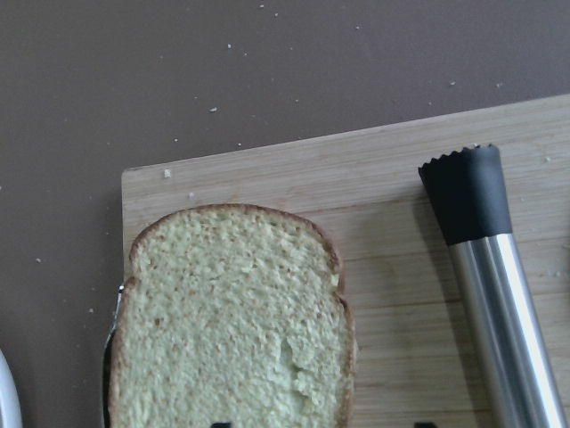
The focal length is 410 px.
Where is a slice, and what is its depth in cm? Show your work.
Position in the image: (236, 329)
Edges: (119, 316), (351, 316)
Size in pixels = 351 − 119 = 232 px
Physical size ≈ 10.7 cm
Depth = focal length × physical size / size in pixels = 410 × 10.7 / 232 = 18.9 cm
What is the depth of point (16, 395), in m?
0.22
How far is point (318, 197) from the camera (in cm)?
20.2
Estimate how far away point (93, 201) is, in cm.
24.9
